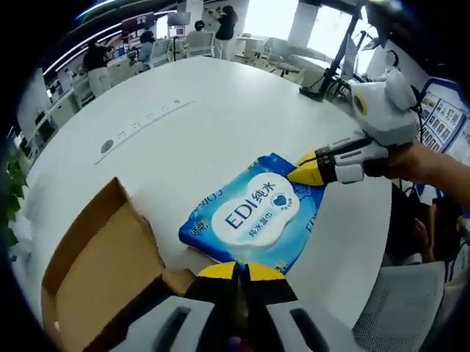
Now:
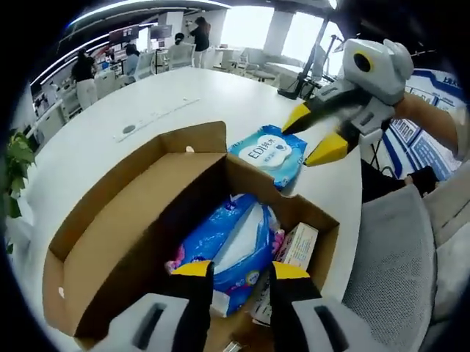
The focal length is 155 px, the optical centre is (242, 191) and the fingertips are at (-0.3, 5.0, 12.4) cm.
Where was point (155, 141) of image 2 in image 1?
[106, 192]
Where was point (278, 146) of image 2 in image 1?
[278, 198]
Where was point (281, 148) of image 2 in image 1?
[282, 203]
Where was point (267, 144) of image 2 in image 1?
[261, 194]
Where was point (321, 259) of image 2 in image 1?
out of view
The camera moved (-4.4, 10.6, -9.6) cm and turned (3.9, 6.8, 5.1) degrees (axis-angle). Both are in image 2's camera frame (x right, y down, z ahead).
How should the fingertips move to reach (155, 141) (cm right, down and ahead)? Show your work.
Same point in image 1: (106, 192)
Lens distortion: too large to triangulate
Estimated depth ≈ 23.3 cm
Right of the camera ≈ -15.4 cm
Down from the camera ≈ -8.7 cm
From the fingertips = (right, down, depth) - fingertips = (-15.4, -8.7, 23.3) - (-0.3, 5.0, 12.4) = (-15.1, -13.7, 10.9) cm
Between the fingers? no
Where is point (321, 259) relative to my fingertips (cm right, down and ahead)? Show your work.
Same point in image 1: out of view, so can't triangulate
Estimated depth ≈ 13.5 cm
Right of the camera ≈ 8.3 cm
Down from the camera ≈ 7.2 cm
From the fingertips = (right, down, depth) - fingertips = (8.3, 7.2, 13.5) - (-0.3, 5.0, 12.4) = (8.6, 2.2, 1.1) cm
Between the fingers? no
